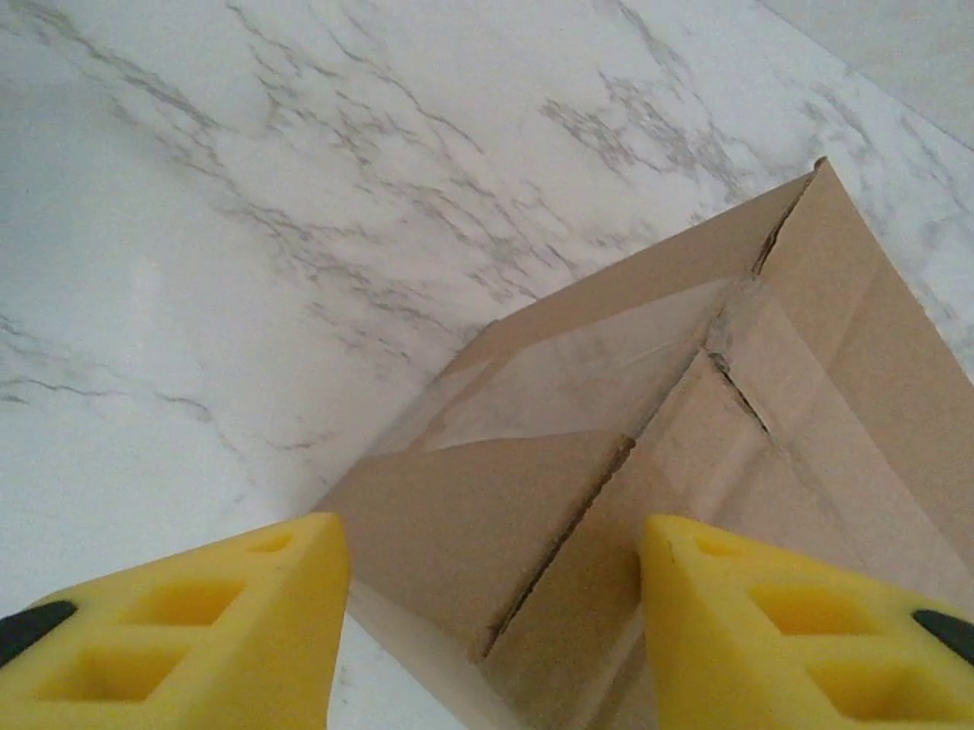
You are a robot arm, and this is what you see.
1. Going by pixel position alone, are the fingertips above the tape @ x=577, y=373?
No.
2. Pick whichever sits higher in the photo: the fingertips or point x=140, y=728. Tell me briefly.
In the photo, the fingertips appear higher than point x=140, y=728.
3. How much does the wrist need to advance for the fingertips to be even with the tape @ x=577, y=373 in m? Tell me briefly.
0.048 metres forward.
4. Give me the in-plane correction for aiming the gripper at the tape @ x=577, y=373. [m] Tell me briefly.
Move 0.019 metres to the right and 0.004 metres up.
